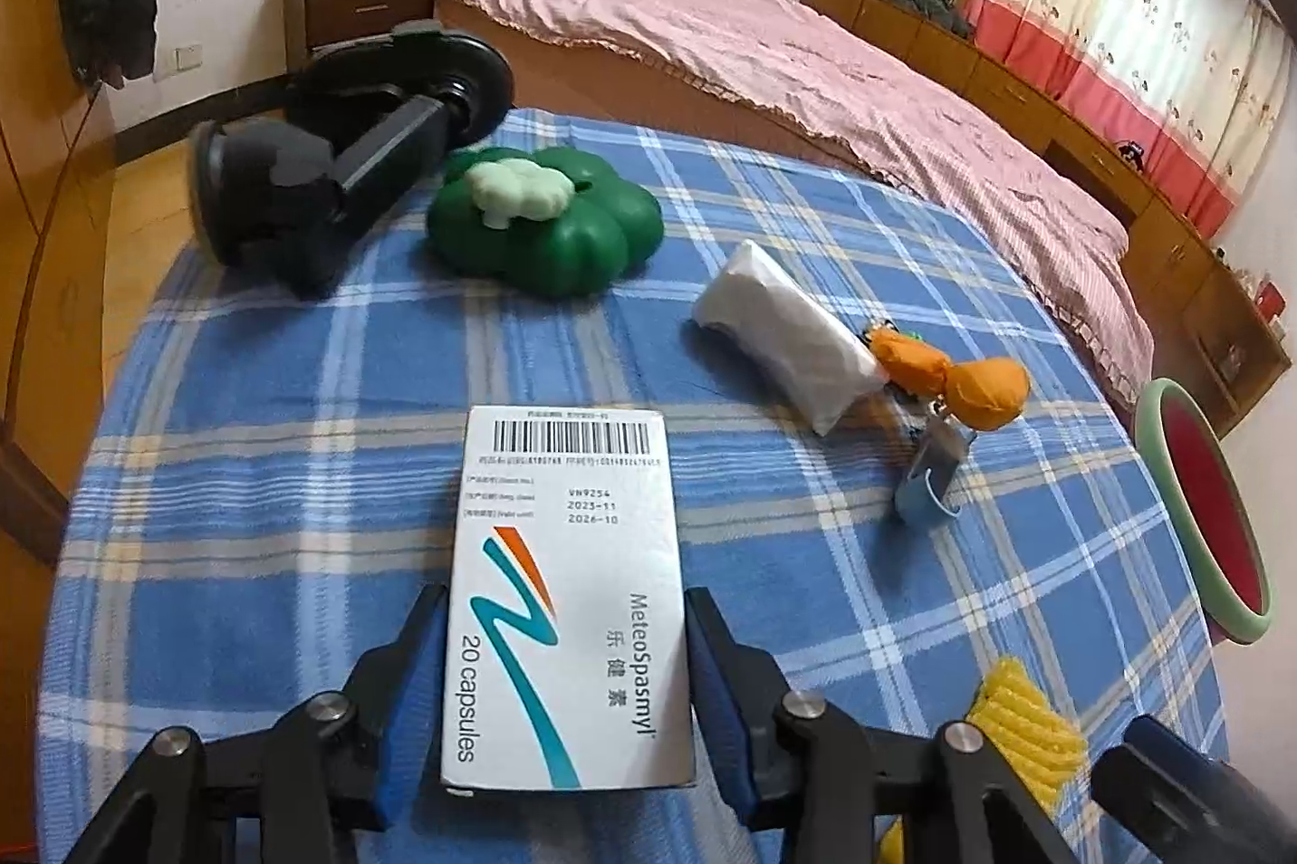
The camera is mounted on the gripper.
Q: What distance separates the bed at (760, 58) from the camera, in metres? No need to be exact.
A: It's 0.80 m away.
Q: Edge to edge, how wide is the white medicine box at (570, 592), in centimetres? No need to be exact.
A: I'd estimate 5 cm.
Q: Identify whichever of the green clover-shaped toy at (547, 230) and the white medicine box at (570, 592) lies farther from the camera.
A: The green clover-shaped toy is further.
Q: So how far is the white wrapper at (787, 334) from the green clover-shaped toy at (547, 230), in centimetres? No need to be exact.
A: Estimated: 9 cm.
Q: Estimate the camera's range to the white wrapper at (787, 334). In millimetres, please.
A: Somewhere near 175 mm.
